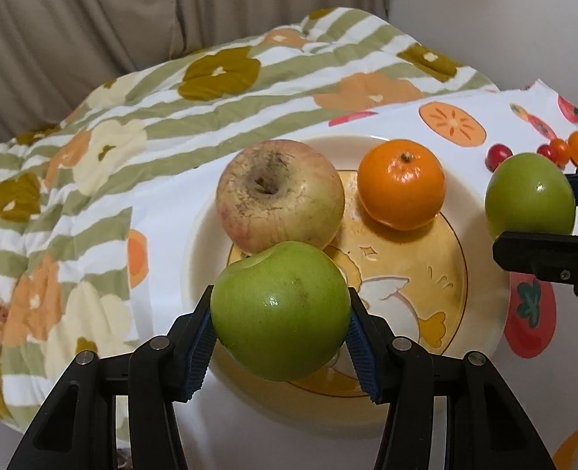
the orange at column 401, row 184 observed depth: 140 millimeters
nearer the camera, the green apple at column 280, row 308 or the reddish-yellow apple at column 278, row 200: the green apple
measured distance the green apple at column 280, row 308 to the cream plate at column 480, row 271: 137 millimeters
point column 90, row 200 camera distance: 511 millimeters
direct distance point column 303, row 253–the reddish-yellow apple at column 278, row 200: 38 millimeters
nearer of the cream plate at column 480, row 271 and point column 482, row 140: the cream plate at column 480, row 271
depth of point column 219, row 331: 87 millimeters
